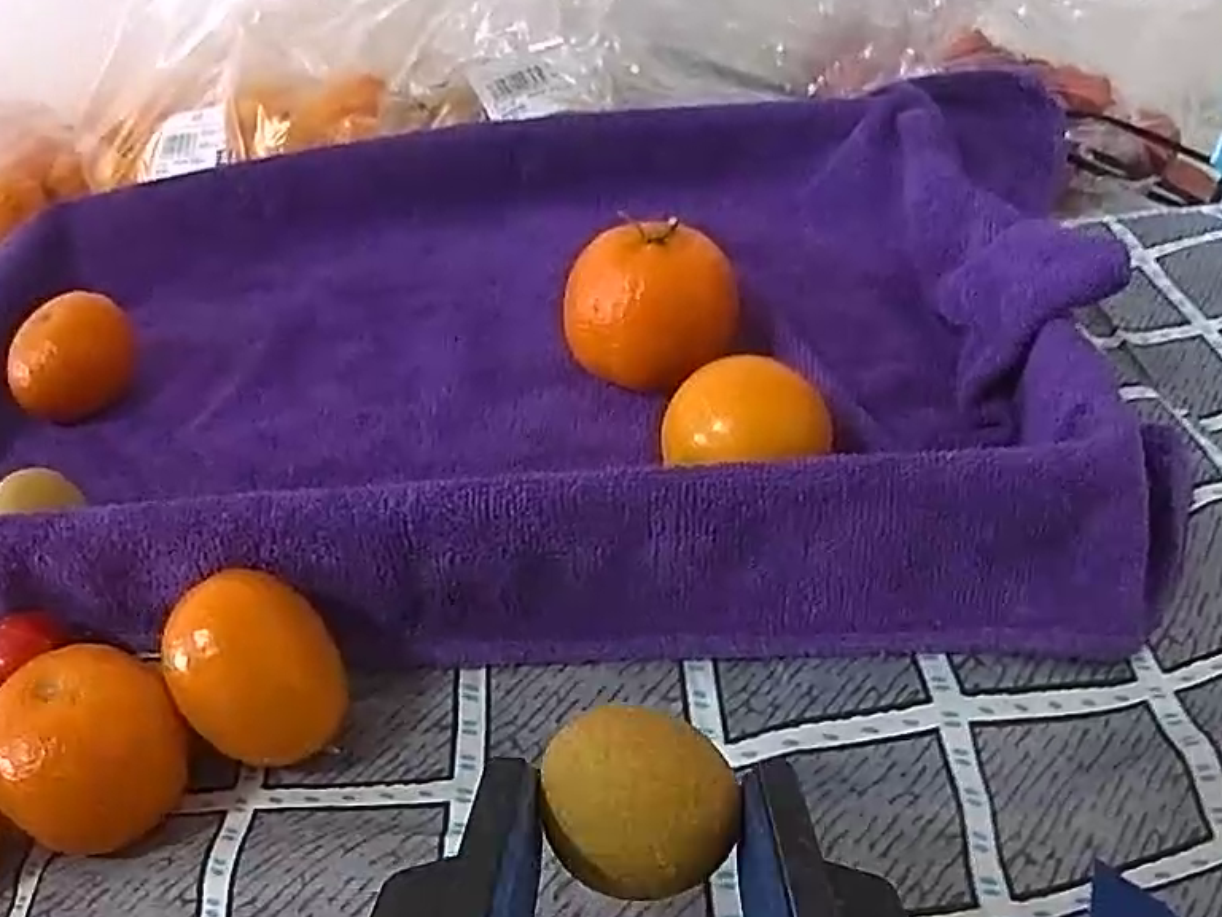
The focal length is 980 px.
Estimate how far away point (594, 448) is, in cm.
22.2
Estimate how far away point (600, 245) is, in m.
0.226
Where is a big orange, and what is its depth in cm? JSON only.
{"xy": [85, 739], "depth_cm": 14.3}
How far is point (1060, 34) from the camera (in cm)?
36.3
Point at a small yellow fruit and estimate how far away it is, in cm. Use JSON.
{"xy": [642, 804], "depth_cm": 10.8}
